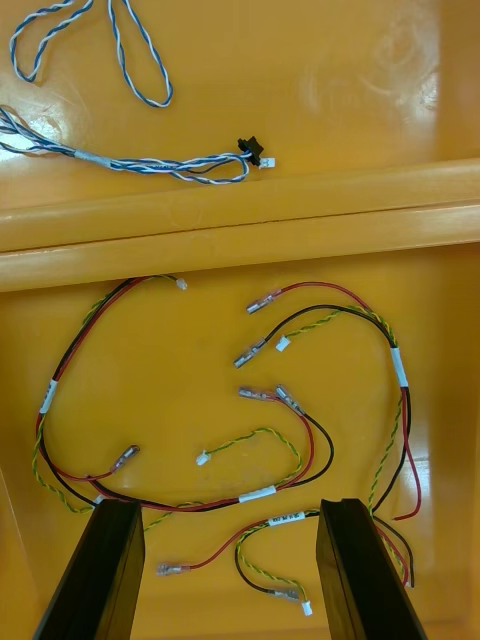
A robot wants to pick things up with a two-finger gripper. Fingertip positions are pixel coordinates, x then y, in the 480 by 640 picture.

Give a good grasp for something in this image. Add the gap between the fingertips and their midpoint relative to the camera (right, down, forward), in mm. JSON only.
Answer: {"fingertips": [[378, 395], [425, 383]], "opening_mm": 28, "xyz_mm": [101, 41, 232]}

